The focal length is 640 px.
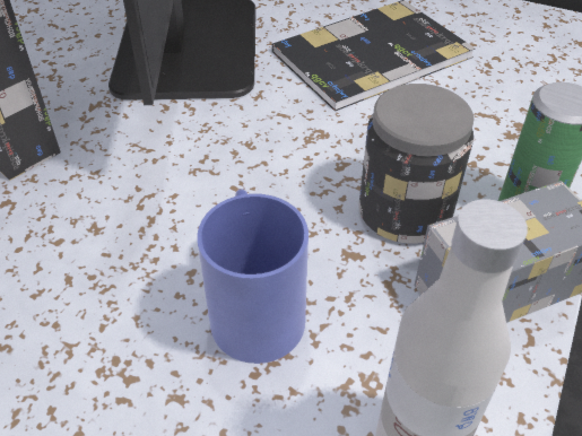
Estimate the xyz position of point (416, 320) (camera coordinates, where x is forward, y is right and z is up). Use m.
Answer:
(0.346, 0.066, -0.054)

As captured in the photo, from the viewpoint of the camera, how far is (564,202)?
513mm

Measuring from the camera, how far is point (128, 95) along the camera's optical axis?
72.0cm

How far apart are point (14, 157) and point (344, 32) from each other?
0.421 metres

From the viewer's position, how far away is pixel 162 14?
0.588 meters

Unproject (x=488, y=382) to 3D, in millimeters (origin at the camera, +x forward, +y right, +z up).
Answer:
(343, 103, -85)

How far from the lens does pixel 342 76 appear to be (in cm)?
73.7

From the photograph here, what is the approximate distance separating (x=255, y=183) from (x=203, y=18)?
0.308 meters

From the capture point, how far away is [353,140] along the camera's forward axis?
0.681 m

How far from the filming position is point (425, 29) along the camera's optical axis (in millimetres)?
805

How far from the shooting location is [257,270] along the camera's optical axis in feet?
1.765

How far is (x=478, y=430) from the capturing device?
46.9 centimetres

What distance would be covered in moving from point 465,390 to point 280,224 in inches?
7.65

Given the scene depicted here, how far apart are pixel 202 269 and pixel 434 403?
0.181m

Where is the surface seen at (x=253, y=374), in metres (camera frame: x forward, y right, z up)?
(0.497, -0.029, -0.119)

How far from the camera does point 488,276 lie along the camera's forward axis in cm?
29.6

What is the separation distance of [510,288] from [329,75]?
13.93 inches
